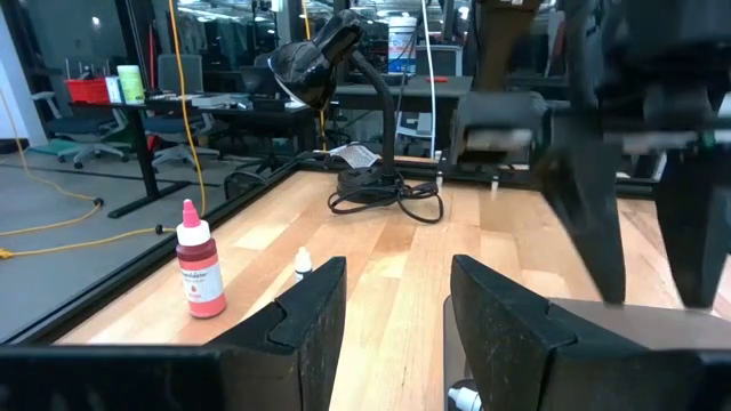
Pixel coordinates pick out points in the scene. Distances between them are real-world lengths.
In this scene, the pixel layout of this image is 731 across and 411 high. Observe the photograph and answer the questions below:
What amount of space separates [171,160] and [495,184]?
3873 millimetres

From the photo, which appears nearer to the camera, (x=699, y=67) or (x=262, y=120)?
(x=699, y=67)

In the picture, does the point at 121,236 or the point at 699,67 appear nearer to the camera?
the point at 699,67

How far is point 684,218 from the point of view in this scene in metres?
0.181

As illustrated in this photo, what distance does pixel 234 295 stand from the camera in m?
0.404

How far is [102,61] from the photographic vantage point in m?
3.614

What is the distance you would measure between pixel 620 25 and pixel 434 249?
35.8 cm

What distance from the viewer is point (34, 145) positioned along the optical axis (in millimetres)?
3708

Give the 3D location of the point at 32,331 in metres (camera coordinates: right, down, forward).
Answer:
(-0.296, 0.108, 0.323)

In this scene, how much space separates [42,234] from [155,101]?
3.784 ft

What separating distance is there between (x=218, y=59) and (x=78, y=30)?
1.298m

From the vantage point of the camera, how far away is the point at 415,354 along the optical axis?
0.328 meters

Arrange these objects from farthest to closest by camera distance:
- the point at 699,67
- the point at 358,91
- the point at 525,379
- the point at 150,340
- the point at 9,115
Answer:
1. the point at 9,115
2. the point at 358,91
3. the point at 150,340
4. the point at 699,67
5. the point at 525,379

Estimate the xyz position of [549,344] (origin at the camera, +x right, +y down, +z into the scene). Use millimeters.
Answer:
(29, 22, 60)

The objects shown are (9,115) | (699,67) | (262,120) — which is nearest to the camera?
(699,67)

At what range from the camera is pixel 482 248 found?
1.662 feet

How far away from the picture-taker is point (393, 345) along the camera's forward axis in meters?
0.338

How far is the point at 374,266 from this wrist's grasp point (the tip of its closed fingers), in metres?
0.357

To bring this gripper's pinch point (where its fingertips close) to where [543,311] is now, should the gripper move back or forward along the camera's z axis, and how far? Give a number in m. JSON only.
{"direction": "back", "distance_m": 0.039}

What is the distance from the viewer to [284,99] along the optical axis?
2.197 meters

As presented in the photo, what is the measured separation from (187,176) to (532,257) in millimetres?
3495

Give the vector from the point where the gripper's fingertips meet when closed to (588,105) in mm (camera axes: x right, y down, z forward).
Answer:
(100, -71, 75)

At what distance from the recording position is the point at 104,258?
6.721 feet

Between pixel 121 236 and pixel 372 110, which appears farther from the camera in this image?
pixel 121 236

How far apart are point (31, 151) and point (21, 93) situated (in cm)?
56.8

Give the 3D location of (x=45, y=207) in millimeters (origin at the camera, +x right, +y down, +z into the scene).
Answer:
(-2392, -16, 2702)

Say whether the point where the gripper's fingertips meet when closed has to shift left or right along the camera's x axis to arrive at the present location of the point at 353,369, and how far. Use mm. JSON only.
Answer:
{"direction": "left", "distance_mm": 23}
